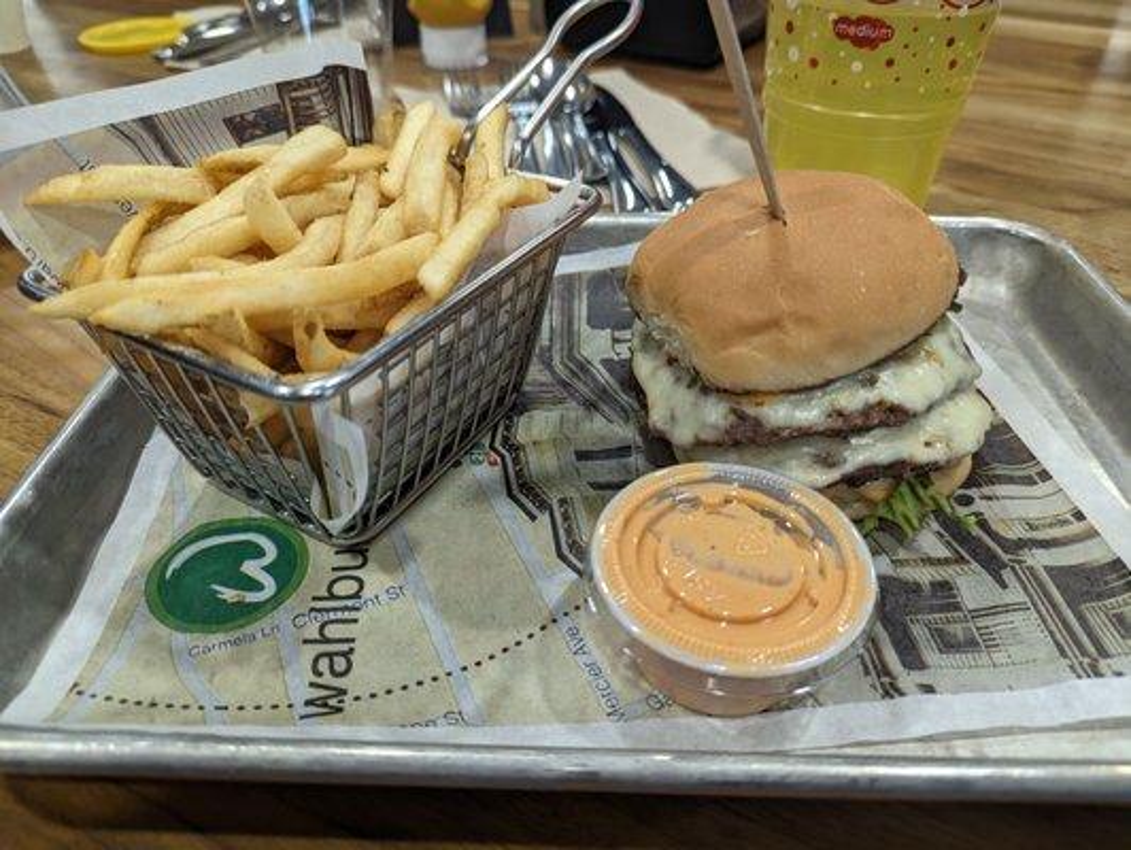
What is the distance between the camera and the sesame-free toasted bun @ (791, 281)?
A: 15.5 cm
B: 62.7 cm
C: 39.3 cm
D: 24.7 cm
C
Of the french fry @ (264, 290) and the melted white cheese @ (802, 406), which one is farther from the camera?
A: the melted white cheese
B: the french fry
A
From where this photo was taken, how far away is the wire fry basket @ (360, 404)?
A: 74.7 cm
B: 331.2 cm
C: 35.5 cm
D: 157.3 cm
C
